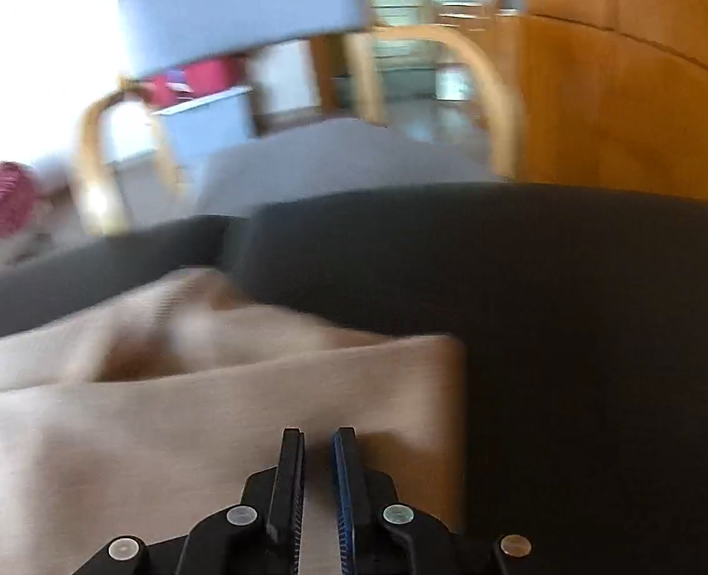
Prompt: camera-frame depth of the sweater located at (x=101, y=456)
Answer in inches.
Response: 4.6 in, roughly.

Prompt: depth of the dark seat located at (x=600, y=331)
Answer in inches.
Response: 7.0 in, roughly.

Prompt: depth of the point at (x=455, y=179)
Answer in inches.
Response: 18.4 in, roughly.

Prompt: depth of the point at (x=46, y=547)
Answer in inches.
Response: 3.5 in, roughly.

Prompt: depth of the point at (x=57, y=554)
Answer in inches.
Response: 3.4 in, roughly.

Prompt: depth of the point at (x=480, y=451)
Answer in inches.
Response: 5.4 in, roughly.

